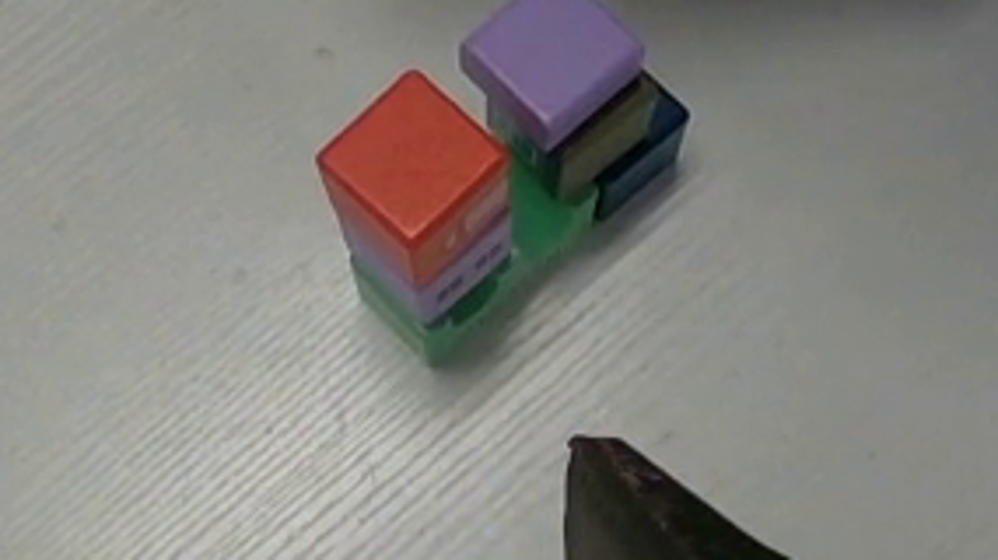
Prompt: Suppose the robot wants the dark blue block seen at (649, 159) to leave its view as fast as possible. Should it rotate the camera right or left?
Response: left

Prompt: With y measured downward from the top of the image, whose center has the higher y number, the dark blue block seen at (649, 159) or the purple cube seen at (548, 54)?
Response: the dark blue block

